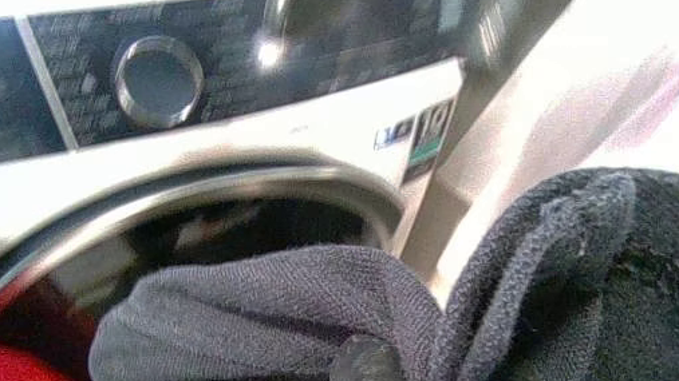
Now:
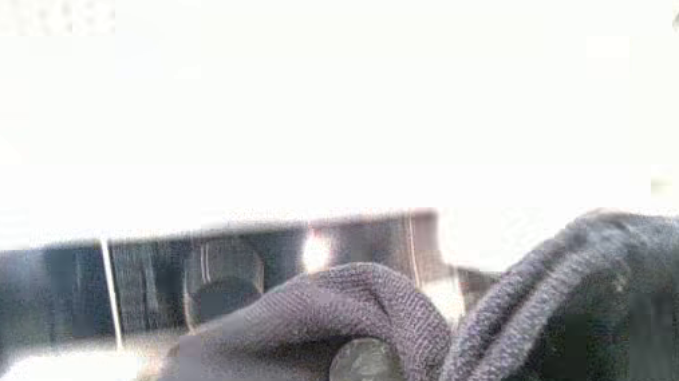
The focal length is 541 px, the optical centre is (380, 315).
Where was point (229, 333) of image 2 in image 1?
moved
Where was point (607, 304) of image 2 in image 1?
on the gripper
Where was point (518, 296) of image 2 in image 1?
moved
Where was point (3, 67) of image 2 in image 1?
out of view
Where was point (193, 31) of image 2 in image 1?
out of view
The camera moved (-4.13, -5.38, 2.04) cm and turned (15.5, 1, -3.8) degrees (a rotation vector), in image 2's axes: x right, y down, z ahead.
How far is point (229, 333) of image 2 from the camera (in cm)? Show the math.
Same point in image 1: it moved, so can't triangulate
Depth ≈ 11.1 cm
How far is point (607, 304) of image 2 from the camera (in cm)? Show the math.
Same point in image 1: it moves with the camera, so can't triangulate
Depth ≈ 8.2 cm
